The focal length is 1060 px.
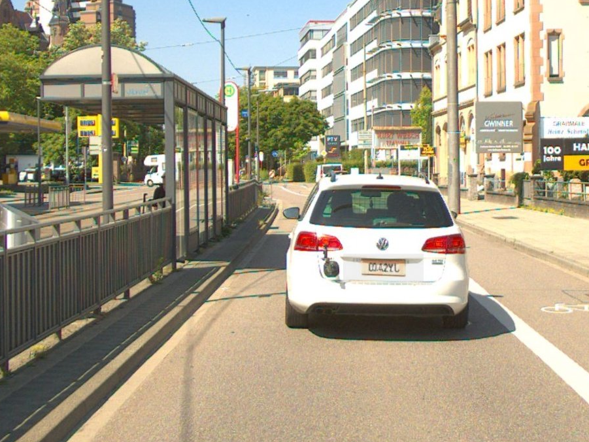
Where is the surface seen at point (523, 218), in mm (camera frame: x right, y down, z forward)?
(6366, -74, 29066)

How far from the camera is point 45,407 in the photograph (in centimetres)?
647

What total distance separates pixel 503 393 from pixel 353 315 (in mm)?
1923

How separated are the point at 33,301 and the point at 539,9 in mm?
41982

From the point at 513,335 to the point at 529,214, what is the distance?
2126cm

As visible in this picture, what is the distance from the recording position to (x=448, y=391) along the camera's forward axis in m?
7.32

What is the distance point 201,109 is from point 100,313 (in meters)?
7.97

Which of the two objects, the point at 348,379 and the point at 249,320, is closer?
the point at 348,379

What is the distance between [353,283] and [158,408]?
2.61 metres

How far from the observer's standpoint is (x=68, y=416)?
619 centimetres

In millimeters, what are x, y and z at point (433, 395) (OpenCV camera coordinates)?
(950, 1141, 7247)

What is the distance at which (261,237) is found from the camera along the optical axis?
23.3m

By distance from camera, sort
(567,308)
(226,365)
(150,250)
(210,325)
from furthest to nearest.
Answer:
(150,250), (567,308), (210,325), (226,365)

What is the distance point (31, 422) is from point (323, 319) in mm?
3479

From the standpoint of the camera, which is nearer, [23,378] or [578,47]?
[23,378]

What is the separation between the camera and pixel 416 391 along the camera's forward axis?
7339mm

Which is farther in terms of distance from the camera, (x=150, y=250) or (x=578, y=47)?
(x=578, y=47)

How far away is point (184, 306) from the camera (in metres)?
11.0

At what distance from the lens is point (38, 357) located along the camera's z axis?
803 centimetres

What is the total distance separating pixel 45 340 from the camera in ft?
28.8

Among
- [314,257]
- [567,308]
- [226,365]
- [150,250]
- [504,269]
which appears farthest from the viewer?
[504,269]

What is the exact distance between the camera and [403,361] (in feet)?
27.7

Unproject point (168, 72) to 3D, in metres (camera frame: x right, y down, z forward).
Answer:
(-1.82, -2.06, 15.44)
